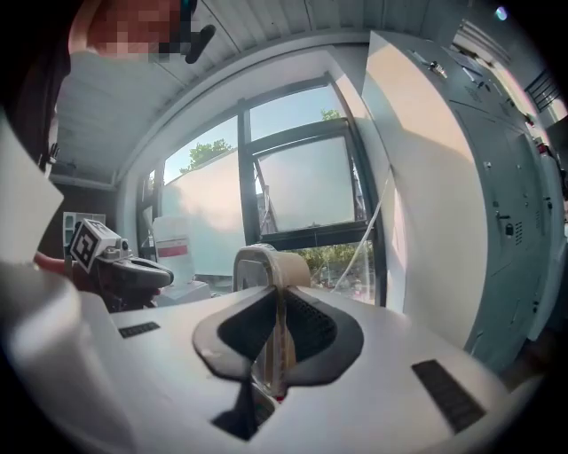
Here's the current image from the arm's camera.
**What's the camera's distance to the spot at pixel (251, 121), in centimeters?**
119.4 centimeters.

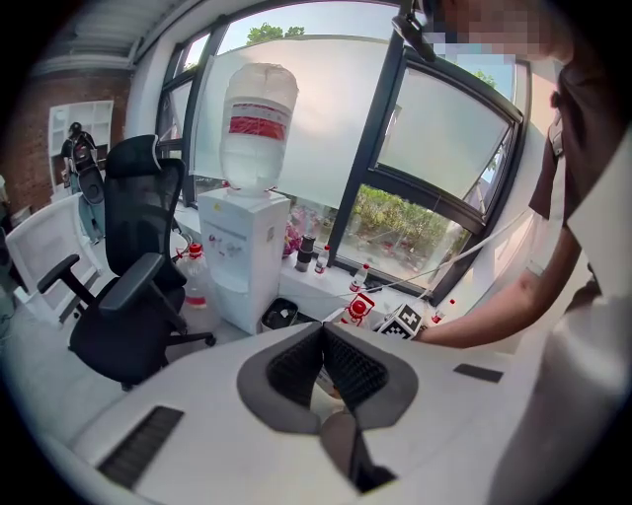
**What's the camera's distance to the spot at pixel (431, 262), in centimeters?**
104.2 centimeters.

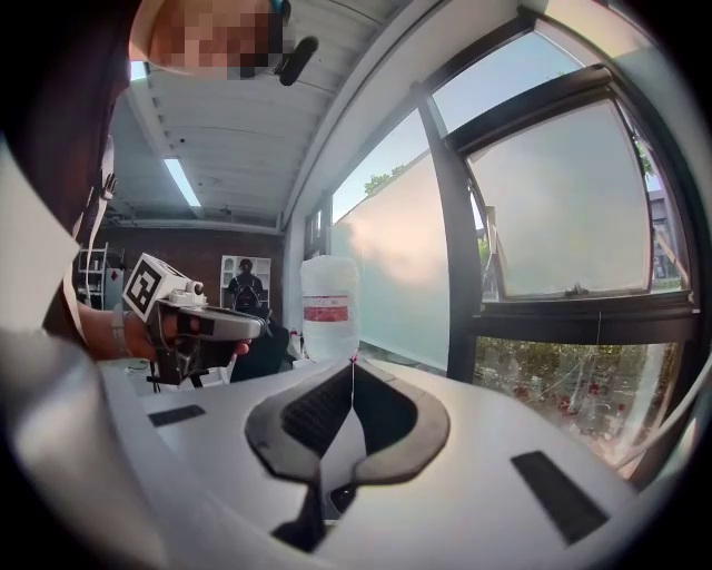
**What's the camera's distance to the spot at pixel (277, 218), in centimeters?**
339.6 centimeters.

